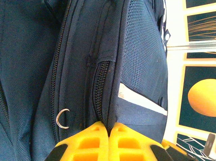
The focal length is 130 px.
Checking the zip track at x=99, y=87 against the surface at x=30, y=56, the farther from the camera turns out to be the surface at x=30, y=56.
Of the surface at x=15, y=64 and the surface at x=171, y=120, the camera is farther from the surface at x=171, y=120.
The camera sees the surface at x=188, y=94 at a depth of 66.5 cm.
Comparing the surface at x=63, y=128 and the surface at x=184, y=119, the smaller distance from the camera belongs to the surface at x=63, y=128.
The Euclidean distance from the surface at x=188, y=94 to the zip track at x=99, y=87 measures 71.2 cm.
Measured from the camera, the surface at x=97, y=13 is 10.2 cm away.
